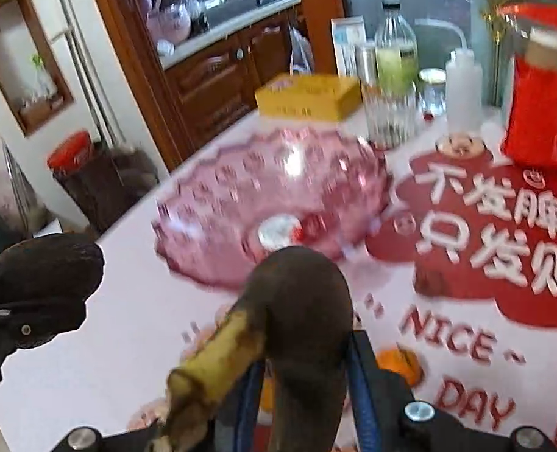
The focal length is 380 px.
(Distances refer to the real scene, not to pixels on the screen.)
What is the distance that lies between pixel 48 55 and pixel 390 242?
1611 millimetres

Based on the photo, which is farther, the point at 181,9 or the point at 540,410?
the point at 181,9

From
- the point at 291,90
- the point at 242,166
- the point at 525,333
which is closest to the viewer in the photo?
the point at 525,333

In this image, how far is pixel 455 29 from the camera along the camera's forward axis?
1.849ft

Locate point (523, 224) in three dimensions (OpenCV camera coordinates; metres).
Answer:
(0.293, -0.005, 0.378)

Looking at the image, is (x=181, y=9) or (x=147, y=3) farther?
(x=181, y=9)

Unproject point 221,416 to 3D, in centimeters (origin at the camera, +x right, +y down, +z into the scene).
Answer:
(-1.4, 4.5, 8.0)

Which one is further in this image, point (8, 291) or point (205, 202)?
point (205, 202)

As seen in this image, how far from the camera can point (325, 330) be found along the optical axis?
0.366 feet

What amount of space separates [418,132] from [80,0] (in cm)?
128.1

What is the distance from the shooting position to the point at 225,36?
149.8cm

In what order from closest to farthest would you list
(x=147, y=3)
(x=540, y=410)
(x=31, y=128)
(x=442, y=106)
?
(x=540, y=410) < (x=442, y=106) < (x=147, y=3) < (x=31, y=128)

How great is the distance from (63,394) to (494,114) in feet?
2.572

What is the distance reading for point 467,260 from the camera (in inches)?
14.41

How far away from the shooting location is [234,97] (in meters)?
1.659

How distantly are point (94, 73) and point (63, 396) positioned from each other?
53.55 inches

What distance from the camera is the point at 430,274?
357 mm

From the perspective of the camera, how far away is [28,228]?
1389 millimetres

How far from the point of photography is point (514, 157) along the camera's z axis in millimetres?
453

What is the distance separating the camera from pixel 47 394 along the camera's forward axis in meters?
0.361

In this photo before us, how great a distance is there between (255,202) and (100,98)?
4.072ft

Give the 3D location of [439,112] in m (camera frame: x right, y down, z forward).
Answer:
(0.277, -0.203, 0.588)

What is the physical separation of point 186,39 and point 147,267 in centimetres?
126.4
